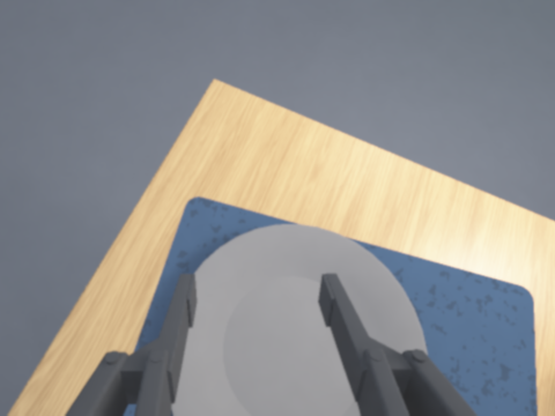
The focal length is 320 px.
Compute the depth of the plate at (280,325) in camera coordinates. Reply in plain English.
Somewhere near 33.2 centimetres.

Compute the depth of the spot at (232,310) in camera coordinates. Reply in plain English.
Somewhere near 32.9 centimetres.

Compute the depth of the spot at (426,132) in camera coordinates. Reply in plain English.
Somewhere near 150.2 centimetres.

Compute the depth of the spot at (207,19) in camera coordinates. Reply in plain English.
Somewhere near 153.2 centimetres.

Compute the depth of the spot at (87,234) in camera coordinates. Reply in plain English.
Somewhere near 111.9 centimetres.

Compute the depth of the spot at (83,173) in camera coordinates. Reply in plain English.
Somewhere near 118.8 centimetres.

Estimate the camera's range to the spot at (221,148). Reply in plain English.
39.2 centimetres from the camera.

What's the distance between the plate at (280,325) and the spot at (207,19)? Reply in plain English.
I get 162.9 centimetres.

